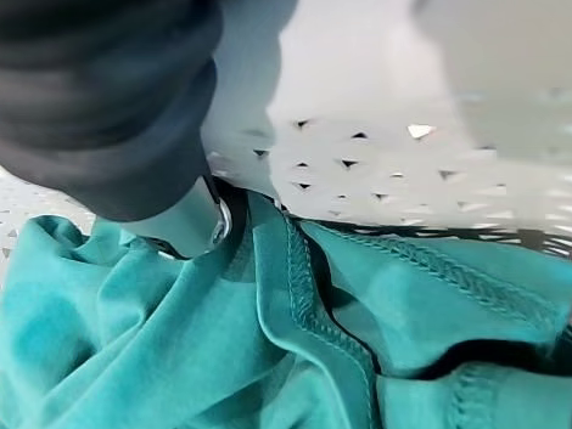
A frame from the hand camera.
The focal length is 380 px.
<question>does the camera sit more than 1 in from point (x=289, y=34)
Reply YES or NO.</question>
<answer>YES</answer>
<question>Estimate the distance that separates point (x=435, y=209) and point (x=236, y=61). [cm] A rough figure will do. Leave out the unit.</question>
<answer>6</answer>
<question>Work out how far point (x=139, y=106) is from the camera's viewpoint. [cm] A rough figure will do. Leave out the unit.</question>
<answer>6</answer>
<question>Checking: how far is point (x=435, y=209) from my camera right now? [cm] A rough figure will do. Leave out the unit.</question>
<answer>10</answer>
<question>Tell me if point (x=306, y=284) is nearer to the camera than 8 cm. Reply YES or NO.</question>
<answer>NO</answer>
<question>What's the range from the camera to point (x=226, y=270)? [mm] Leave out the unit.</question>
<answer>111</answer>
